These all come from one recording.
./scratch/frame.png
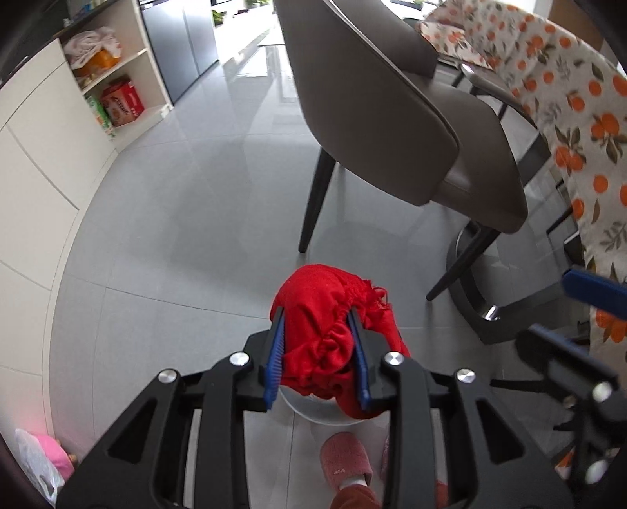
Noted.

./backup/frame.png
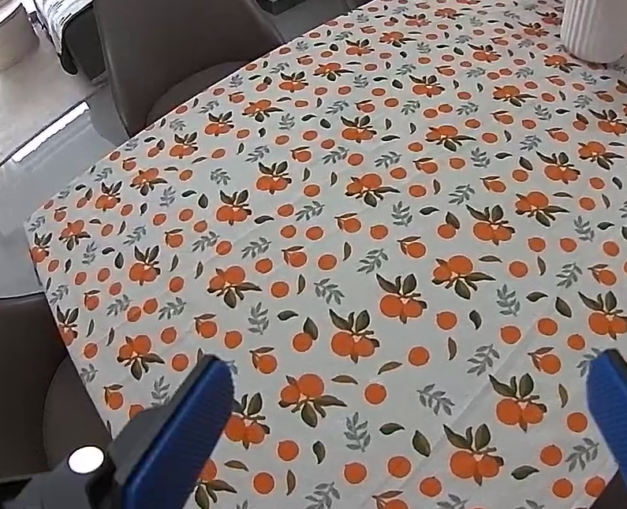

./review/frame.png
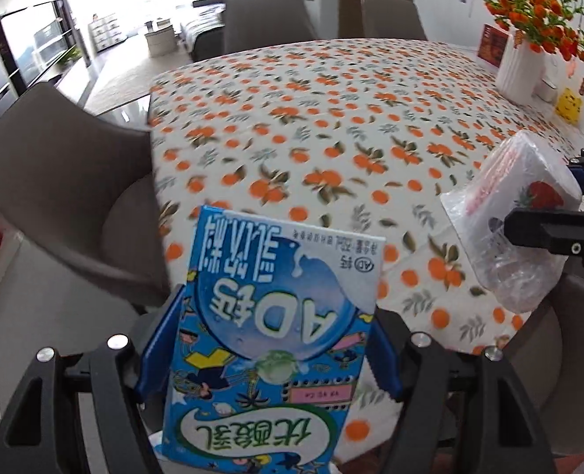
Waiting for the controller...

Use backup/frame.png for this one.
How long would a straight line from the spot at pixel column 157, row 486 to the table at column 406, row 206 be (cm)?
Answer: 50.9
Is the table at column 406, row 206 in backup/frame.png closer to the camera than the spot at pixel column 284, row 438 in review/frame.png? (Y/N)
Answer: N
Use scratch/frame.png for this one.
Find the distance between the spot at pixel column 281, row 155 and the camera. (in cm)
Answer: 92.6
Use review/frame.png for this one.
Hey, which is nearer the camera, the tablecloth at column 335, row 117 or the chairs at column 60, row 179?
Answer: tablecloth
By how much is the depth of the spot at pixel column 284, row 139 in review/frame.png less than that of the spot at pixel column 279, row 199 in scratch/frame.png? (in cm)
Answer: 46.4
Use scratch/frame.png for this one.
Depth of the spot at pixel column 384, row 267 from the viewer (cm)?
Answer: 72.7
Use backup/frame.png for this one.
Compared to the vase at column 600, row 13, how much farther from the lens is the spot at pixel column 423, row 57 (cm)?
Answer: 16.3
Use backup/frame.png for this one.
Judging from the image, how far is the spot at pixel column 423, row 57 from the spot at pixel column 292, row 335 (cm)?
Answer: 51.0
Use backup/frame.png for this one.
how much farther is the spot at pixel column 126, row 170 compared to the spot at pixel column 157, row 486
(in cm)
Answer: 62.0
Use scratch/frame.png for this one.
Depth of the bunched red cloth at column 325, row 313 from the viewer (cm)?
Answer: 9.7
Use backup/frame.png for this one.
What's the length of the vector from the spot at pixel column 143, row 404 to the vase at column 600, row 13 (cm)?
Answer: 81.0
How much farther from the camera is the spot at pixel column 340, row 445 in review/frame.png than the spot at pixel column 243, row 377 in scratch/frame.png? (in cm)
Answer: 9.8
